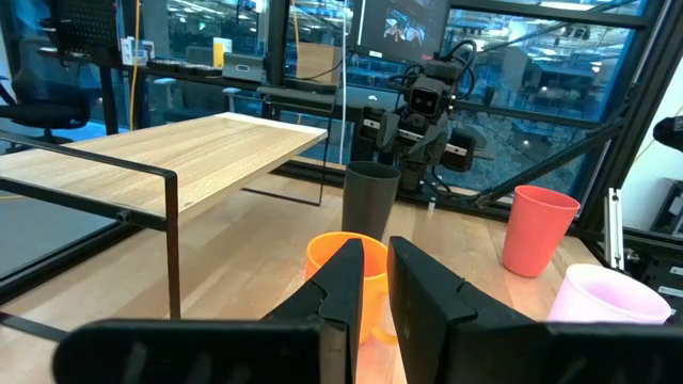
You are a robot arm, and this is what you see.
Measured only along the gripper's pointing direction, how far away from the fingertips is the black cup at x=370, y=182?
[a] 151.0 centimeters
[b] 33.9 centimeters
[c] 71.5 centimeters
[b]
